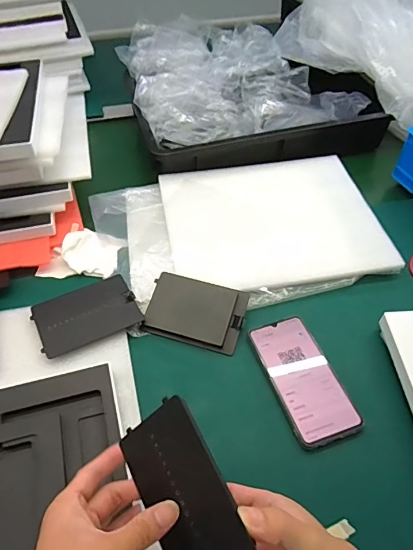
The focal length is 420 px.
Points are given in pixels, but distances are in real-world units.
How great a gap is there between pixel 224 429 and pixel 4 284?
1.099 feet

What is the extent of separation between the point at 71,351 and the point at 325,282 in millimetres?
326

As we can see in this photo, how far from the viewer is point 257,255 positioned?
1.912 feet

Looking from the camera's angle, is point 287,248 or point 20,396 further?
point 287,248

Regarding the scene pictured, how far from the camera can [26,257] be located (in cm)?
56.9

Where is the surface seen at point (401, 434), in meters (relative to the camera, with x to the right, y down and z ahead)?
(0.196, 0.162, 0.422)

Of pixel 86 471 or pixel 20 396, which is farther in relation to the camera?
pixel 20 396

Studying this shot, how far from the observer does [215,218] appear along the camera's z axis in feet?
2.043

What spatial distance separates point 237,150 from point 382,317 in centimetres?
35.2

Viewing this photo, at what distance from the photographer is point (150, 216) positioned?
62.7cm

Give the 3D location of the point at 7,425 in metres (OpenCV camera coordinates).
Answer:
(-0.196, 0.148, 0.404)

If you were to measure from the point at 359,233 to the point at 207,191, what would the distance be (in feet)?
0.760

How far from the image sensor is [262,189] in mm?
661

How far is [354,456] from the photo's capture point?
1.354 feet

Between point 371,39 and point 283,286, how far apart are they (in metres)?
0.480

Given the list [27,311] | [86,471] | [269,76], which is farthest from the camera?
[269,76]

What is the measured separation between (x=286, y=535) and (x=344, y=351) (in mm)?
272

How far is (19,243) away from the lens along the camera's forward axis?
1.884ft

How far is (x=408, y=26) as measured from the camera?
0.748 meters

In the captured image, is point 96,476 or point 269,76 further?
point 269,76

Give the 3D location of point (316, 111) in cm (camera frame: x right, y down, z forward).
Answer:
(17.4, -26.0, 68.7)

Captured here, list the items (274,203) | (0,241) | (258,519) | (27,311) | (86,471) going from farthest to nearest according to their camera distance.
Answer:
(274,203) > (0,241) > (27,311) > (86,471) > (258,519)

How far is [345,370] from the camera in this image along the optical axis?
478mm
